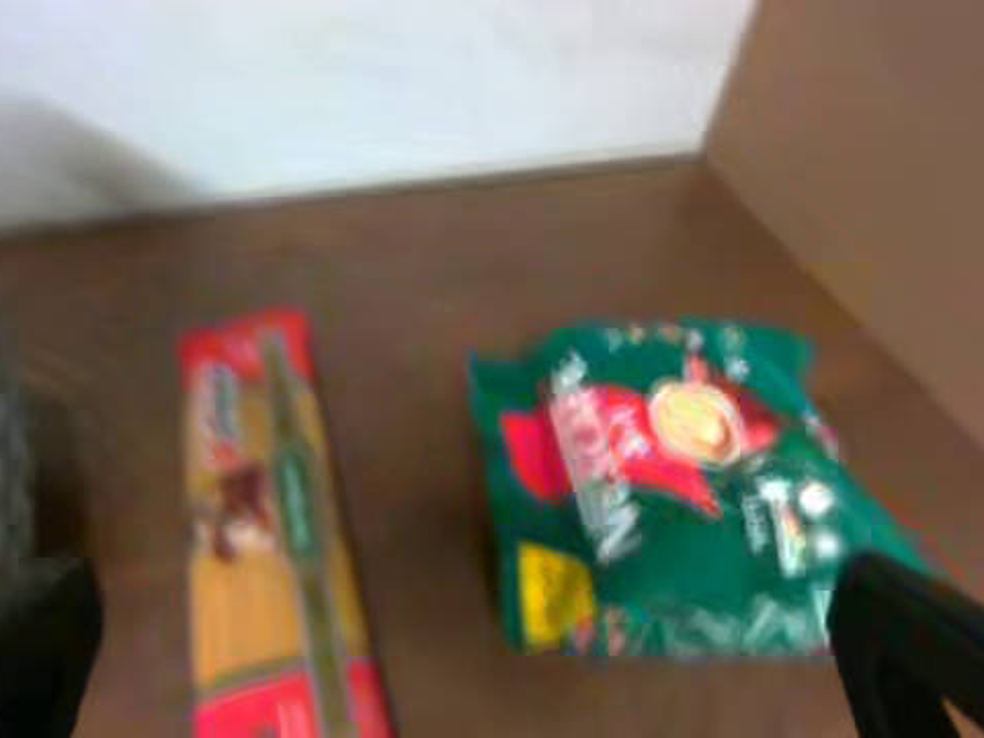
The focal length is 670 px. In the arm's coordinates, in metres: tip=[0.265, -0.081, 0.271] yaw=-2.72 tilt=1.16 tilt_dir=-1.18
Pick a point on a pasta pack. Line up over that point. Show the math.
Pasta pack: pixel (263, 536)
Where the gripper would land: below the image
Offset right in the image ≈ -0.095 m
Offset up in the image ≈ 0.133 m
Image right, in the arm's axes = (cos(yaw), sin(yaw)) = (cos(-2.72), sin(-2.72)) = (-0.912, -0.409)
Image up, in the arm's axes = (-sin(yaw), cos(yaw)) = (0.409, -0.912)
Move = offset right × image right + offset up × image up = -0.095 × (-0.912, -0.409) + 0.133 × (0.409, -0.912) = (0.141, -0.082) m
New position = tip + move = (0.265, -0.081) + (0.141, -0.082) = (0.406, -0.163) m
Length of the move = √(0.141² + (-0.082)²) = 0.163 m
Already lined up (within 0.02 m)? 0.163 ≥ 0.02, so no
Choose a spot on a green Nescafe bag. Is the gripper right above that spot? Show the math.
Green Nescafe bag: pixel (663, 482)
Where the gripper would land: below the image
Offset right in the image ≈ 0.117 m
Offset up in the image ≈ 0.154 m
Image right, in the arm's axes = (cos(yaw), sin(yaw)) = (cos(-2.72), sin(-2.72)) = (-0.912, -0.409)
Image up, in the arm's axes = (-sin(yaw), cos(yaw)) = (0.409, -0.912)
Move = offset right × image right + offset up × image up = 0.117 × (-0.912, -0.409) + 0.154 × (0.409, -0.912) = (-0.044, -0.188) m
New position = tip + move = (0.265, -0.081) + (-0.044, -0.188) = (0.221, -0.269) m
Length of the move = √((-0.044)² + (-0.188)²) = 0.193 m
Lined up (within 0.02 m)? 0.193 ≥ 0.02, so no
